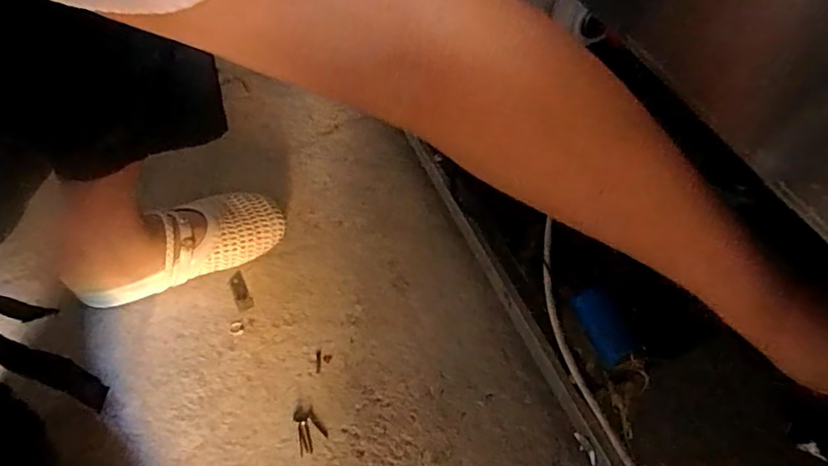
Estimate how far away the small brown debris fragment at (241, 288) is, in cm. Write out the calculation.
Opposite edges: (233, 273), (248, 309)
Actual span ≈ 4.9 cm
Apparent span = sqrt((248 - 233)^2 + (309 - 273)^2) = 39 px
Focal length ≈ 530 px
Distance from the camera = focal length * actual span / apparent span = 530 * 4.9 / 39 = 66.6 cm
